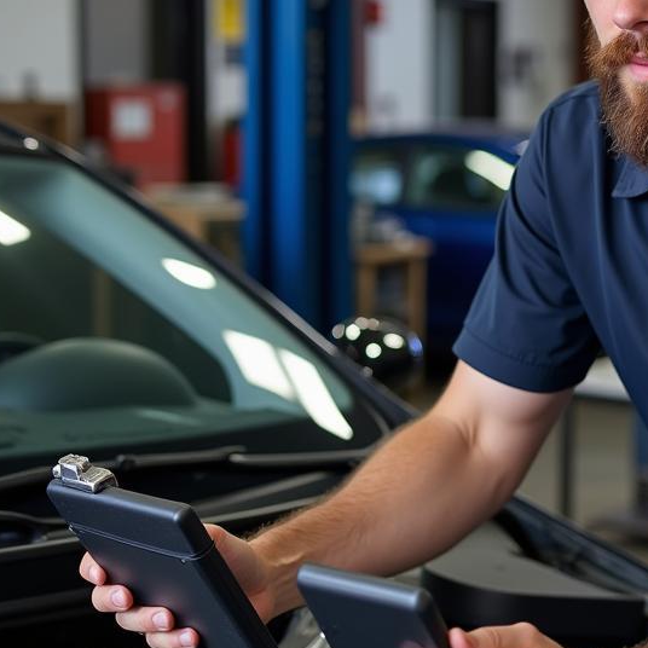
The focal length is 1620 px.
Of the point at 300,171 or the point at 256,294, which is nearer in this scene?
the point at 256,294

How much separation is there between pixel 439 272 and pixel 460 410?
6.12 meters

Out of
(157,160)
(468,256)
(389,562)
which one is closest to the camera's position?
(389,562)

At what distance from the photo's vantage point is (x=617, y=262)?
1.73m

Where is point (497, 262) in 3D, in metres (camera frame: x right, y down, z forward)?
(0.20, -0.07, 1.86)

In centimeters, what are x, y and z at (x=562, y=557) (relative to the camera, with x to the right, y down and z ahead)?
(30, 29, 203)

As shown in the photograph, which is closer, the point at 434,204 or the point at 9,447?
the point at 9,447

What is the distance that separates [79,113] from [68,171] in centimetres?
769

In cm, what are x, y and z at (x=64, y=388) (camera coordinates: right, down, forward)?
(-32, 8, 207)

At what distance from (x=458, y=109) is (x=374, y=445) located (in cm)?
1241

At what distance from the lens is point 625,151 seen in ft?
5.22

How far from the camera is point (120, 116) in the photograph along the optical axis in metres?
9.89

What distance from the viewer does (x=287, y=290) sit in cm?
482

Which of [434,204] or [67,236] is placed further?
[434,204]

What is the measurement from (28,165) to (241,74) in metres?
9.09

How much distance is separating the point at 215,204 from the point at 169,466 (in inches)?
234

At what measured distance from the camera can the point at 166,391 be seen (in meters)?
2.12

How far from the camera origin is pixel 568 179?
5.86 ft

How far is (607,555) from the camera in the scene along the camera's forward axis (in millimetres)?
2006

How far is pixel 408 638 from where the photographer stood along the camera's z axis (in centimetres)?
109

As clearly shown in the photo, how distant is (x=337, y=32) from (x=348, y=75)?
15 centimetres

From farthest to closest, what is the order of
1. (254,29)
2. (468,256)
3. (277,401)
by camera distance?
(468,256), (254,29), (277,401)

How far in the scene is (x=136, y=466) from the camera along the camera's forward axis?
1.79 m
